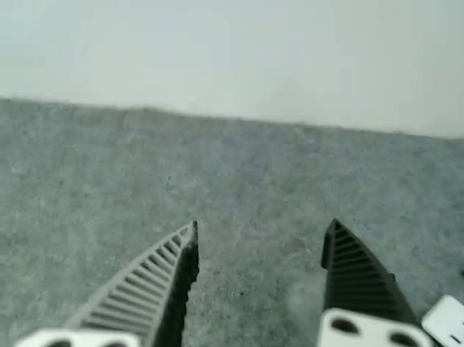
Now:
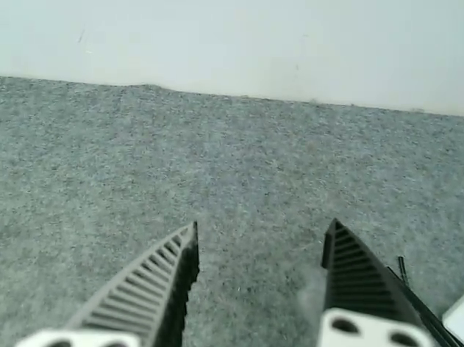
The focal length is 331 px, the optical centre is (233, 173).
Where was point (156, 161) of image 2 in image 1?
[156, 178]
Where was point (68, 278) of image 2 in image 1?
[73, 283]
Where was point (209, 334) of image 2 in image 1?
[205, 334]
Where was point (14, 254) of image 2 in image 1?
[22, 260]
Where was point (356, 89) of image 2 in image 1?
[342, 113]
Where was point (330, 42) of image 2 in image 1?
[316, 70]
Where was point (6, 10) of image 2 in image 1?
[20, 39]
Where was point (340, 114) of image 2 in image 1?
[328, 135]
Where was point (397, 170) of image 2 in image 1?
[381, 186]
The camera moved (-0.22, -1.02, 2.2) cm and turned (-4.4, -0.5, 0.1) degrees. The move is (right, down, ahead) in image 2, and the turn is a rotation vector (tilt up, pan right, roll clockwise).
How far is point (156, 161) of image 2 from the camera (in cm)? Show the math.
In image 1: (156, 178)
Lens distortion: small
Corrected for the turn = (156, 178) rotated by (4.4, 0.5, -0.1) degrees = (159, 153)
Shift in y = 153 - 161 = -8 px, too small to triangulate
Estimated depth ≈ 30.1 cm
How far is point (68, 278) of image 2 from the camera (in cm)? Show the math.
In image 1: (73, 283)
Lens distortion: small
Corrected for the turn = (73, 283) rotated by (4.4, 0.5, -0.1) degrees = (80, 255)
Shift in y = 255 - 278 = -23 px
Pixels from centre = 255 - 173 = 82 px
Depth = (focal length * move down - pixels from centre * move ahead) / shift = (331 * (-1.02) - 82 * 2.2) / (-23) = (-337.62 - 180.4) / (-23) = -518.02 / (-23) = 22.5 cm
